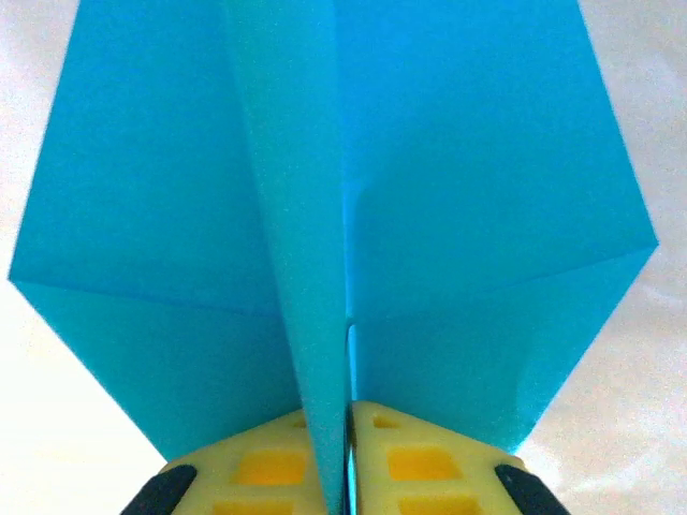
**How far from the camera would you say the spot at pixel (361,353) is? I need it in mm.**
about 90 mm

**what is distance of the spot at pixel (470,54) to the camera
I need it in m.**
about 0.077 m

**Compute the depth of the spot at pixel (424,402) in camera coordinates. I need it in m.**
about 0.093 m

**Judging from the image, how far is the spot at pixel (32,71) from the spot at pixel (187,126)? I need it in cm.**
about 3.0 cm

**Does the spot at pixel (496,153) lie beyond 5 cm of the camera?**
yep

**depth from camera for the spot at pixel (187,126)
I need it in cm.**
about 8.3 cm

